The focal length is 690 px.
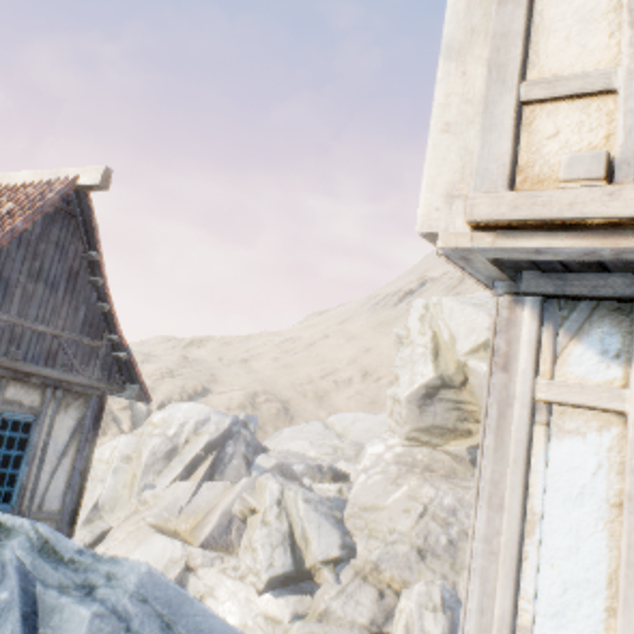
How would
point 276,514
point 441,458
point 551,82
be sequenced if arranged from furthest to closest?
1. point 441,458
2. point 276,514
3. point 551,82

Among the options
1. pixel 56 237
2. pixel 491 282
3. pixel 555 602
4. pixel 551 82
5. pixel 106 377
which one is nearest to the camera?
pixel 551 82

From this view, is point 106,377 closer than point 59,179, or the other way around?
point 59,179

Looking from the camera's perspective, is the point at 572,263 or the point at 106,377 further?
the point at 106,377

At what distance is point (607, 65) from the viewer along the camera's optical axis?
109 inches

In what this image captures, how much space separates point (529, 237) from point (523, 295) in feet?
1.76

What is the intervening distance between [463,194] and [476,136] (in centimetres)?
27

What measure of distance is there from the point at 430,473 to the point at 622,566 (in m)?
35.2

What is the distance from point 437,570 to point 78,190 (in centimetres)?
2700

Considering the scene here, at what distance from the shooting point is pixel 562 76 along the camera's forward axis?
2.82m

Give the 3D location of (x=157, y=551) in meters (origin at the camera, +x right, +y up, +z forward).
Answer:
(-7.70, -10.69, 32.92)

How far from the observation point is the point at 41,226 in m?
9.41

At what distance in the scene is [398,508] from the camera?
3499 cm

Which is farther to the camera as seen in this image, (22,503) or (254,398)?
(254,398)

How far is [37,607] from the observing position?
6043 millimetres

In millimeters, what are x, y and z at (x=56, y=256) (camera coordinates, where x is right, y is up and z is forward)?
(-3906, 912, 9720)

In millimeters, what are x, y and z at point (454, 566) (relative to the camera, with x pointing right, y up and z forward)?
(5431, -10322, 32486)

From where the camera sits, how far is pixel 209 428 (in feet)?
130

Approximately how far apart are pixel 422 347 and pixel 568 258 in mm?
38427

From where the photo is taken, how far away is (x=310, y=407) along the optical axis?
62.3 m

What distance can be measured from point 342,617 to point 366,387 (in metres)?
37.4

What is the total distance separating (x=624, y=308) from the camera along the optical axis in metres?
3.14

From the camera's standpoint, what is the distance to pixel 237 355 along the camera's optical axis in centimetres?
8045
